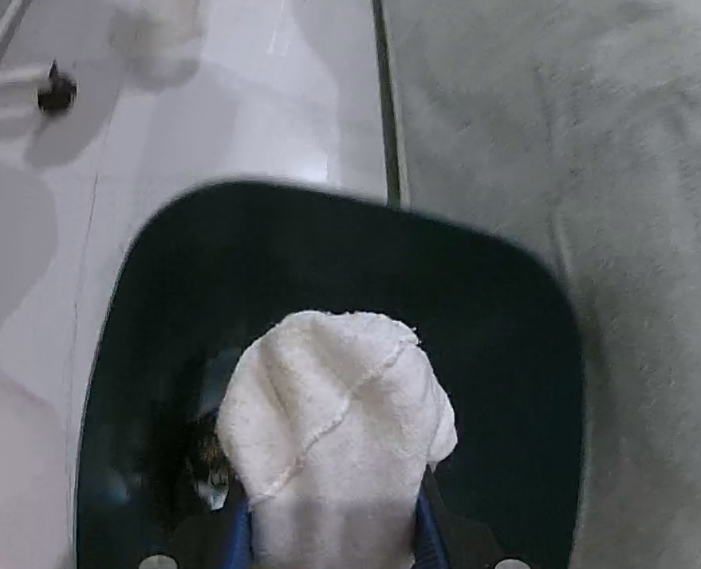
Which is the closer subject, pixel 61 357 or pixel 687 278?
pixel 687 278

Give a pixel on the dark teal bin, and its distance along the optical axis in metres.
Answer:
(194, 272), 0.240 metres

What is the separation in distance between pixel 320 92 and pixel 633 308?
508 millimetres

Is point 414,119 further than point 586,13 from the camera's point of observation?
Yes

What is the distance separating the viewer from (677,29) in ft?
0.602

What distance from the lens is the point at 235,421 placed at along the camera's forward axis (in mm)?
114

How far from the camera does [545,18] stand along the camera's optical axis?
10.49 inches

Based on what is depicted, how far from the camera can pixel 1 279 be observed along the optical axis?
1.394ft

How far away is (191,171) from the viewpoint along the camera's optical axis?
520 mm

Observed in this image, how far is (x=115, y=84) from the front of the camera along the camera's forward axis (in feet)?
1.742

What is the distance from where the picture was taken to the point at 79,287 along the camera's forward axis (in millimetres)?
448

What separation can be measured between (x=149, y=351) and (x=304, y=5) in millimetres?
629

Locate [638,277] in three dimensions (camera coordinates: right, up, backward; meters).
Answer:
(0.131, 0.007, -0.196)

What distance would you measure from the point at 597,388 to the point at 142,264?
217 millimetres

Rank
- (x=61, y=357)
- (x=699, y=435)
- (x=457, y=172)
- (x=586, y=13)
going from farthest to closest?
(x=61, y=357), (x=457, y=172), (x=586, y=13), (x=699, y=435)

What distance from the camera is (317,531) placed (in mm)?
101

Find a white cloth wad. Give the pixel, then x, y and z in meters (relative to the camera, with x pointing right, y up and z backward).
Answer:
(337,447), at (-0.003, -0.037, -0.108)

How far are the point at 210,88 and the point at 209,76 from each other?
2.1 centimetres

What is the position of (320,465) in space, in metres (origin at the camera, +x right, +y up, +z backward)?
(-0.007, -0.041, -0.105)
